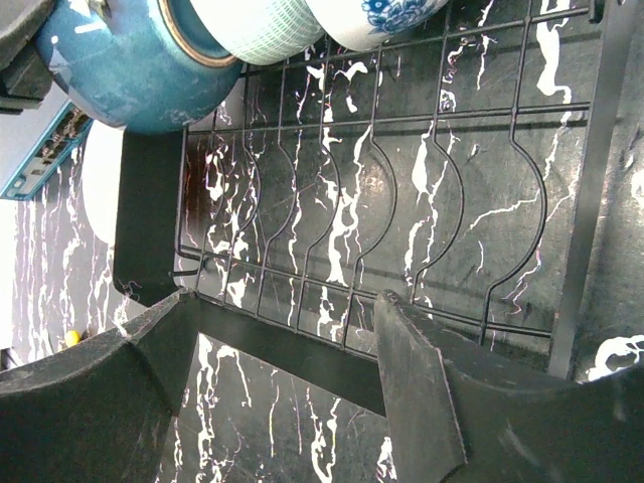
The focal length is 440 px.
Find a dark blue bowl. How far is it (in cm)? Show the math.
Location: (141, 65)
Opposite edges: (49, 66), (240, 66)
Size in pixels = 240 − 49 = 191 px
Real size ≈ 9.8 cm
Depth = focal length × real size ÷ size in pixels = 440 × 9.8 ÷ 191 = 22.6 cm
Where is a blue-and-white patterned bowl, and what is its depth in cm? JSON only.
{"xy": [360, 22], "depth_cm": 17.2}
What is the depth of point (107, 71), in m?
0.217
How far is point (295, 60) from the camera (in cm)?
29.7
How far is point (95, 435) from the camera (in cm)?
7.7
